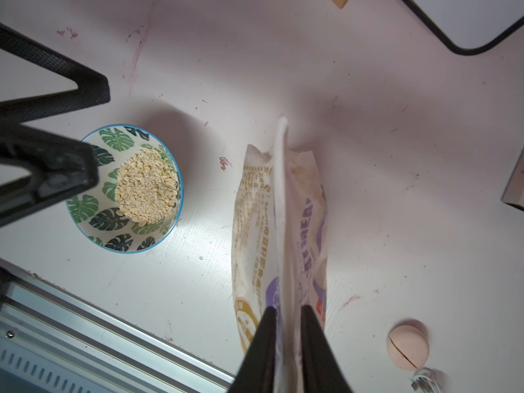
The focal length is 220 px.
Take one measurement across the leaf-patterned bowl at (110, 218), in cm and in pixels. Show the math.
Actual size ≈ 12.2 cm
Opposite edges: (111, 250), (144, 129)
Size in the image = sqrt((144 - 111)^2 + (250 - 129)^2) = 125 px
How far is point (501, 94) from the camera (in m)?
0.266
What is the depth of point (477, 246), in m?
0.281
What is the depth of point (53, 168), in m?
0.068
